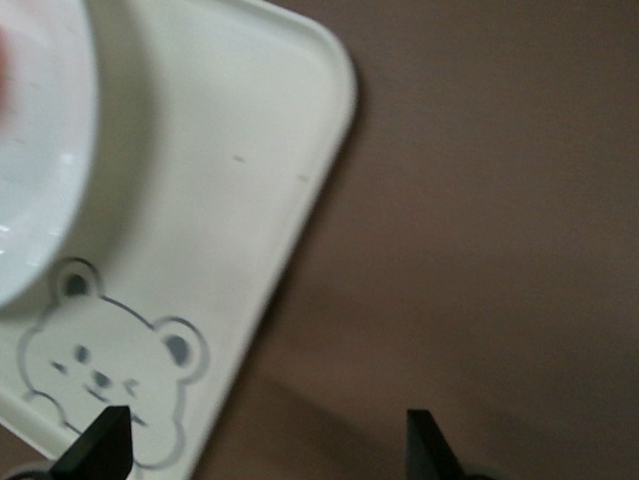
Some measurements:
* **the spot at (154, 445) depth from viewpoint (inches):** 9.6
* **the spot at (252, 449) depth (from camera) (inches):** 9.3
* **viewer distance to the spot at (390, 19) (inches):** 8.2
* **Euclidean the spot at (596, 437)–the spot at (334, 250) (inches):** 5.4
